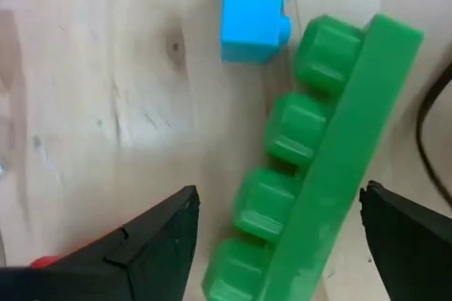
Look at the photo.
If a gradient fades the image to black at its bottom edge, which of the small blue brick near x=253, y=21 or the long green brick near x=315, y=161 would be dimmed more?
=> The long green brick
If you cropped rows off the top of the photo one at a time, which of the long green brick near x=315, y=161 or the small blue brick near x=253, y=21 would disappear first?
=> The small blue brick
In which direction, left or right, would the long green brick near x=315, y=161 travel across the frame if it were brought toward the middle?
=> Left
